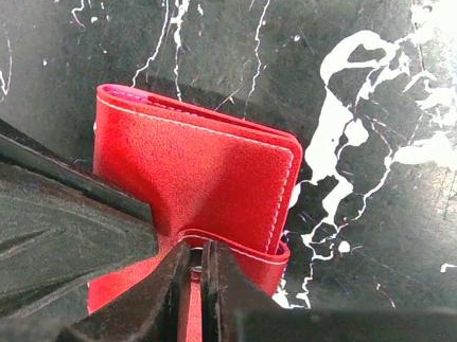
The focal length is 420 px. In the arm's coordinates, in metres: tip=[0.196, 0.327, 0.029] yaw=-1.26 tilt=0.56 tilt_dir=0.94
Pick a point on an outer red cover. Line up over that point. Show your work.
Outer red cover: at (215, 174)
Going straight down, the gripper lands at: (200, 245)
Gap right in the image: about 0.006 m
Gap up in the image: about 0.028 m
Image right, in the arm's axes = (cos(yaw), sin(yaw)) = (cos(-1.26), sin(-1.26)) = (0.306, -0.952)
Image up, in the arm's axes = (-sin(yaw), cos(yaw)) = (0.952, 0.306)
Move = gap right * image right + gap up * image up = 0.006 * (0.306, -0.952) + 0.028 * (0.952, 0.306) = (0.028, 0.003) m
New position = tip + move = (0.196, 0.327) + (0.028, 0.003) = (0.224, 0.330) m
Length of the move = sqrt(0.028^2 + 0.003^2) = 0.028 m
Lined up to begin with (within 0.02 m)? 0.028 >= 0.02, so no
